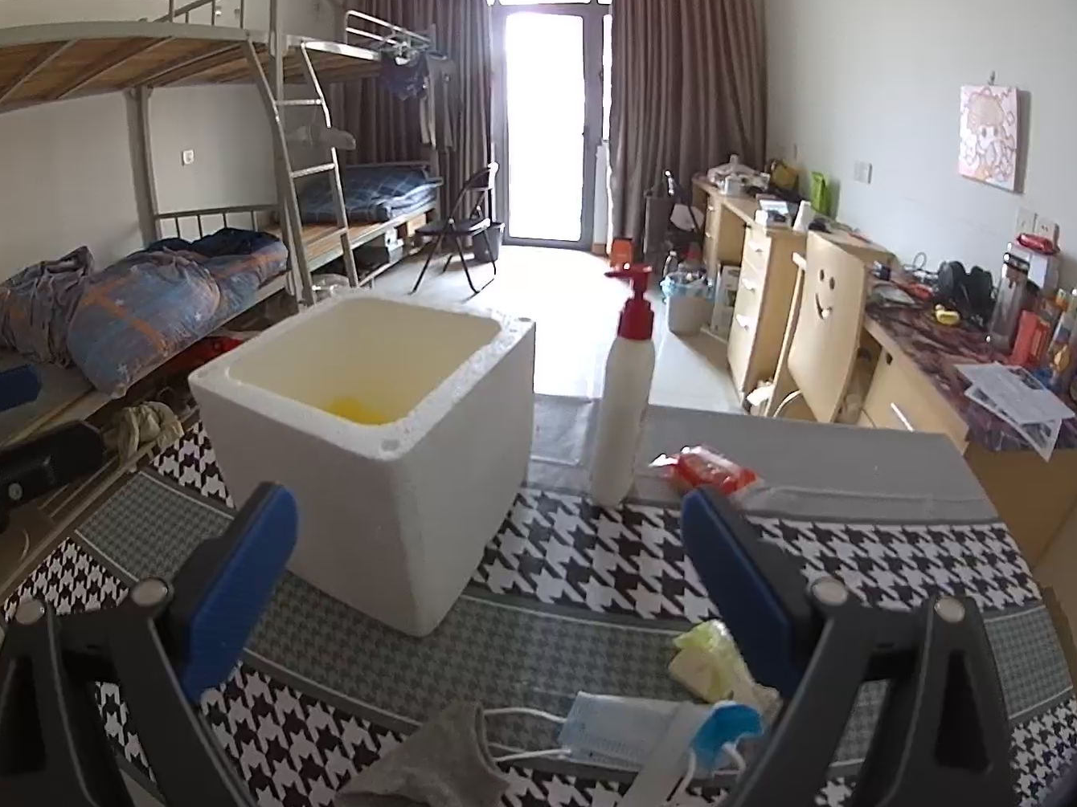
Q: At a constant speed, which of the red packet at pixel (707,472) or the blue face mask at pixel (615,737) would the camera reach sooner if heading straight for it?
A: The blue face mask.
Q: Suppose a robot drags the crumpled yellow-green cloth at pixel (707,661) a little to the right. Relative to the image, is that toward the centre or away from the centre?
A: Away from the centre.
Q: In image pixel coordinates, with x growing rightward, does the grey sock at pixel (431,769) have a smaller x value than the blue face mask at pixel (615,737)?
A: Yes.
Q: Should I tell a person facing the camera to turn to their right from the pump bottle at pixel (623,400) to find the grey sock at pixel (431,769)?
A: Yes.
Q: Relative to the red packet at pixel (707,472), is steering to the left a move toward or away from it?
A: Away from.
